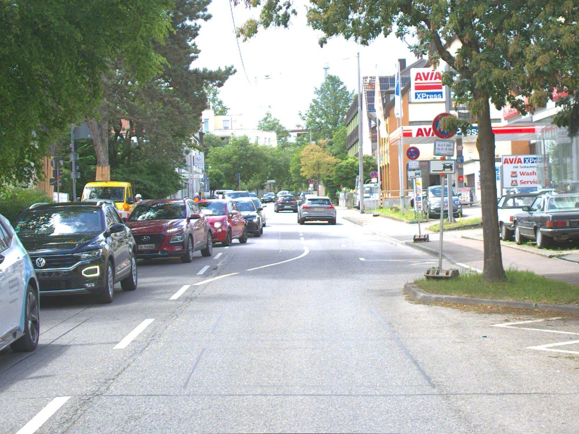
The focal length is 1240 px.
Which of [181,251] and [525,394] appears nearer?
[525,394]

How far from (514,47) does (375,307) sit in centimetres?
391

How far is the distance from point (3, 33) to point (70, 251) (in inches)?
559

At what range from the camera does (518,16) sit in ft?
56.9

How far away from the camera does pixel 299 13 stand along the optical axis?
20.5 meters

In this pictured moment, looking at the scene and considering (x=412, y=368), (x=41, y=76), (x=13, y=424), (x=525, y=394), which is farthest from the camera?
(x=41, y=76)

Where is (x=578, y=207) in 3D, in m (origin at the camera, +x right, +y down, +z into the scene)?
(6.90, -0.22, 29.56)

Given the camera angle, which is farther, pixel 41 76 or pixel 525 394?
pixel 41 76

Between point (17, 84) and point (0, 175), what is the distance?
808 centimetres

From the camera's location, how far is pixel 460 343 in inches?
497

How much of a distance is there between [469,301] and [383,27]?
433 cm

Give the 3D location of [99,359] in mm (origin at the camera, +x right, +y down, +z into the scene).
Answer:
(-1755, 1308, 11450)

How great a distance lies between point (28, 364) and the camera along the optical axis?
11308mm

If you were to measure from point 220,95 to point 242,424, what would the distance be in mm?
43258

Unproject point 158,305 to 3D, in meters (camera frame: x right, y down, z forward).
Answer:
(-1.80, 1.21, 17.10)

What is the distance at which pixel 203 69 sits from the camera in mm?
52891

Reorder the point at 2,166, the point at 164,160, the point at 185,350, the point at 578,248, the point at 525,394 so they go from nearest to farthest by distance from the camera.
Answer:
the point at 525,394
the point at 185,350
the point at 578,248
the point at 2,166
the point at 164,160

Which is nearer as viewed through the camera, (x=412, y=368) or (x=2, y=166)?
(x=412, y=368)

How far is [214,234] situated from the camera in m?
31.6

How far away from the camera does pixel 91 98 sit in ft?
122

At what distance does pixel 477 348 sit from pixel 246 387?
332 cm

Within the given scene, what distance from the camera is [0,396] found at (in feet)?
31.0

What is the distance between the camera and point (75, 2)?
36.7 metres
